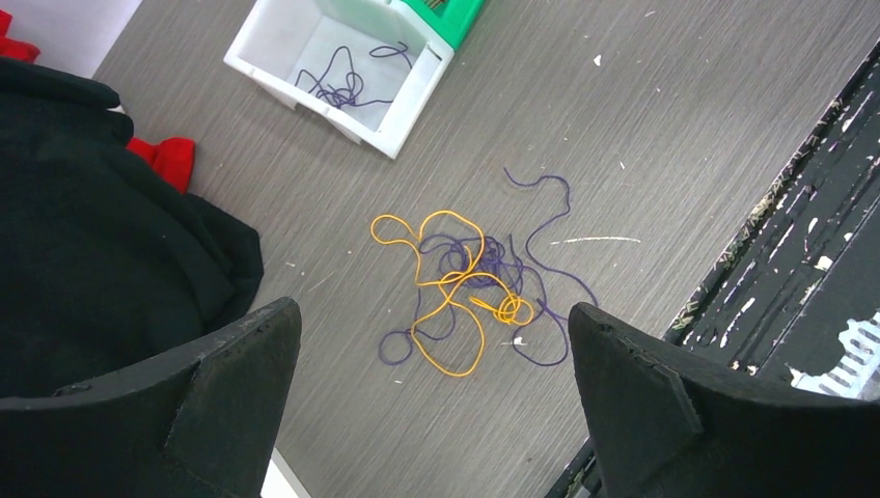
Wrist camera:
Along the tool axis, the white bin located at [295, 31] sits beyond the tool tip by 40 cm.
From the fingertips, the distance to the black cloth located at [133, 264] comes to 35 cm.
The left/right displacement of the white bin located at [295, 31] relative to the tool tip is 15 cm to the left.
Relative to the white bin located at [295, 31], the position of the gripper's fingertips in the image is lower.
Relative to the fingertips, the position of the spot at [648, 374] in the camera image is lower.
